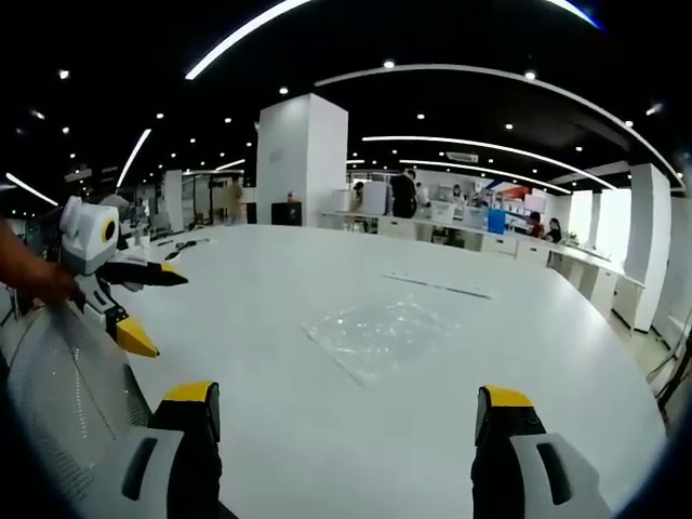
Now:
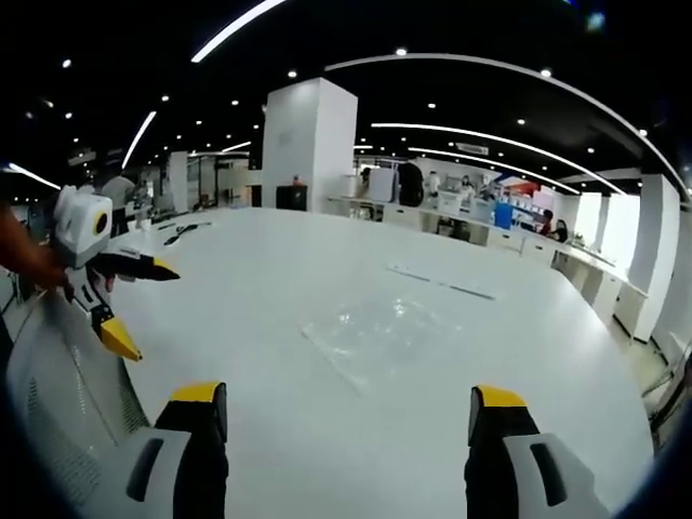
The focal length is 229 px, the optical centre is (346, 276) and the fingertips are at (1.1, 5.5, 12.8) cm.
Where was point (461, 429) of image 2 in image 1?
[467, 423]
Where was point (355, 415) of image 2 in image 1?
[362, 410]
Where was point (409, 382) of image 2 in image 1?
[413, 377]
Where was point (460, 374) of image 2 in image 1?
[463, 370]
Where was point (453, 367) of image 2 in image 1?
[456, 363]
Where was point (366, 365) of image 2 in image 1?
[370, 363]
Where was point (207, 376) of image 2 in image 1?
[205, 377]
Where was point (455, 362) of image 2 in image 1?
[458, 359]
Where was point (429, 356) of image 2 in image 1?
[432, 353]
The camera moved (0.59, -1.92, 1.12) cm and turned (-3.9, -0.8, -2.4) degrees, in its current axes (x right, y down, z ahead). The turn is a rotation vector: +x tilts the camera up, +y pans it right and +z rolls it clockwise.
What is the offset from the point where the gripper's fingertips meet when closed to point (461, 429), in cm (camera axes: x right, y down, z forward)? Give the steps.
In image 1: (467, 423)
Lens distortion: too large to triangulate
Estimated depth: about 18.2 cm
Right of the camera: about 12.3 cm
Down from the camera: about 16.4 cm
From the fingertips = (right, down, depth) - fingertips = (12.3, 16.4, 18.2) - (1.1, 5.5, 12.8) = (11.2, 10.9, 5.4) cm
Would closing now pinch that exact spot? no
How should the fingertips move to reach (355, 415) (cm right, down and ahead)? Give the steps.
In image 1: (362, 410)
Lens distortion: too large to triangulate
Estimated depth: about 20.6 cm
Right of the camera: about 0.9 cm
Down from the camera: about 14.4 cm
From the fingertips = (right, down, depth) - fingertips = (0.9, 14.4, 20.6) - (1.1, 5.5, 12.8) = (-0.2, 8.9, 7.8) cm
Would closing now pinch that exact spot? no
